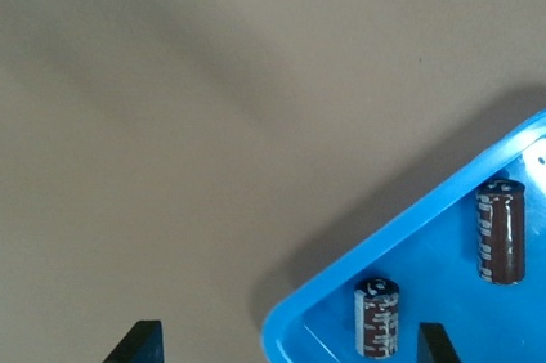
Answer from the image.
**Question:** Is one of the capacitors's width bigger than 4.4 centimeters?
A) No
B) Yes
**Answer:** A) No

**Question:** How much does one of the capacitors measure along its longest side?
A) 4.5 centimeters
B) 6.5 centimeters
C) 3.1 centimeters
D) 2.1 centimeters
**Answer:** B) 6.5 centimeters

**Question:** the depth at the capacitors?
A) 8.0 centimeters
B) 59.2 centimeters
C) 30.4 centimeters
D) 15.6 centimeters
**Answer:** C) 30.4 centimeters

